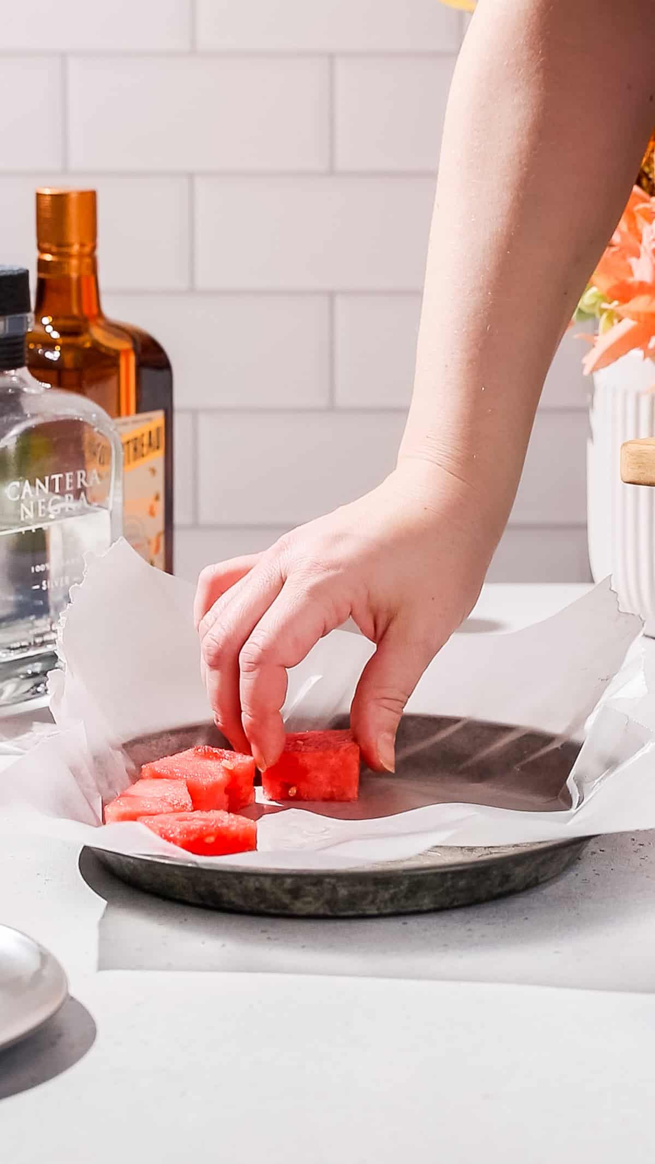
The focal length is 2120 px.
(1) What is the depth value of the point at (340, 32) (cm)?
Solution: About 180.8 cm.
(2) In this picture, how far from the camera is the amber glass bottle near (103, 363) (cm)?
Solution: Roughly 135.4 cm.
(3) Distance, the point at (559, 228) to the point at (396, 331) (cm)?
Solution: Close to 78.2 cm.
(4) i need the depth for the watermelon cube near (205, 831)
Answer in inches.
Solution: Roughly 37.8 in.
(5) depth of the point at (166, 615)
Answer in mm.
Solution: I'd say 1202 mm.
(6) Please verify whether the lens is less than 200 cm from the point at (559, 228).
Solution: Yes.
